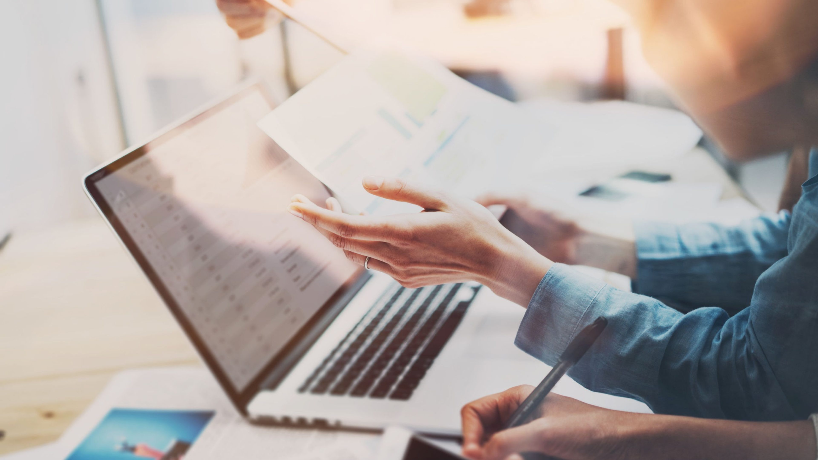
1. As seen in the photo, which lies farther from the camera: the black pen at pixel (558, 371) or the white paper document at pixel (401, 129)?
The white paper document.
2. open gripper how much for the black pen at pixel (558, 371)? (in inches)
0.3 in.
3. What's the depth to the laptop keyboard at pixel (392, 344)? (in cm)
54.7 cm.
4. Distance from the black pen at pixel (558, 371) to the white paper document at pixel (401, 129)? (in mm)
212 mm.
